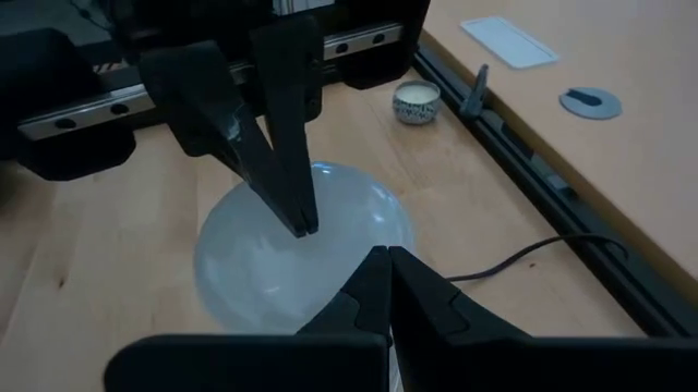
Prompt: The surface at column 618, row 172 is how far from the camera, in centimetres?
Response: 38.1cm

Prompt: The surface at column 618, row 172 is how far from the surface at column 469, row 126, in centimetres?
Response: 16.7cm

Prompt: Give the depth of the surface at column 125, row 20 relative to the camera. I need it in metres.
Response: 0.131m

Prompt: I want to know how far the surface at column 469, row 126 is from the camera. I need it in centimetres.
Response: 44.1cm

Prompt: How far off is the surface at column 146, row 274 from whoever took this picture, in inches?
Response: 13.4in

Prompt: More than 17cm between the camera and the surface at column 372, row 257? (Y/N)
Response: N

